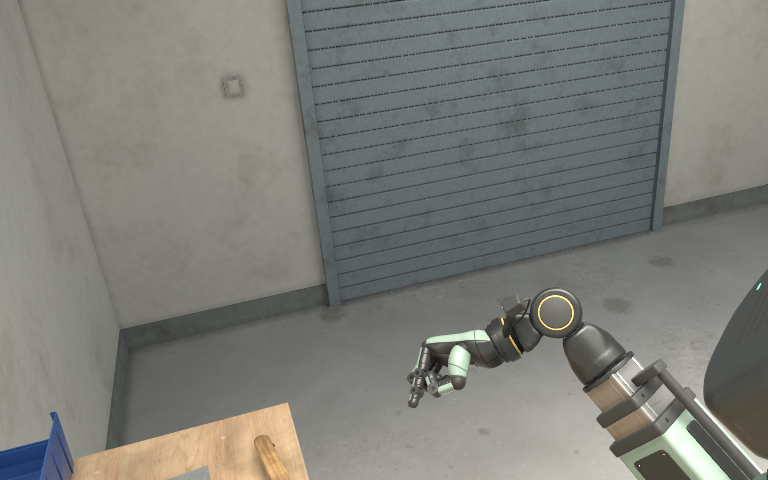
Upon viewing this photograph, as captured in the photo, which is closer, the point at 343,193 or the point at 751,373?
the point at 751,373

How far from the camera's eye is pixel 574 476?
2232mm

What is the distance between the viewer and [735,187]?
398.3cm

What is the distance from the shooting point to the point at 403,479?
228.7 cm

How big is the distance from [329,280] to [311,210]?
1.263ft

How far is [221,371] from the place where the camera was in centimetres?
296.5

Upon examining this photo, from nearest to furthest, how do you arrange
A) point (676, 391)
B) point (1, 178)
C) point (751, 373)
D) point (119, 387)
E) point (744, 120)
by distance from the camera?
point (751, 373), point (676, 391), point (1, 178), point (119, 387), point (744, 120)

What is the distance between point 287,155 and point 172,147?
0.52 metres

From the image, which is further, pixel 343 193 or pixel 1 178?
pixel 343 193

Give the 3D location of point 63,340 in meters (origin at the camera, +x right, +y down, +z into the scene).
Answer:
(-1.062, 0.333, 2.143)

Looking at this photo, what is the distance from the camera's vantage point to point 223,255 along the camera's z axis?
315.8 centimetres

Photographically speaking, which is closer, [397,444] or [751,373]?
[751,373]

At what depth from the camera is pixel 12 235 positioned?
1.85 meters

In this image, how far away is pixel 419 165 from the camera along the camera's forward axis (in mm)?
3256

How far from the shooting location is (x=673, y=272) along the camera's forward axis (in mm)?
3412

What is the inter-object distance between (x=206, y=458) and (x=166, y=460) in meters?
0.08

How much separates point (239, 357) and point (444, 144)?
4.738 feet

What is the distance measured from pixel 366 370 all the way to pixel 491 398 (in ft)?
1.88

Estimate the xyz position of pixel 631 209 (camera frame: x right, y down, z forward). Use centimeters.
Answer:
(144.9, -17.9, 378.4)

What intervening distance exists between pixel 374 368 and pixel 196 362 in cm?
85.7

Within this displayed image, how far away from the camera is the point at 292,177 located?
310.9 cm

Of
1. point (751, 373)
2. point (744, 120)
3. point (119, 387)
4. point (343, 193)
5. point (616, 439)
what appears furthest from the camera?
point (744, 120)

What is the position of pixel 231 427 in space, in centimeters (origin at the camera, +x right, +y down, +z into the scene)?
(-30.6, 37.6, 129.6)
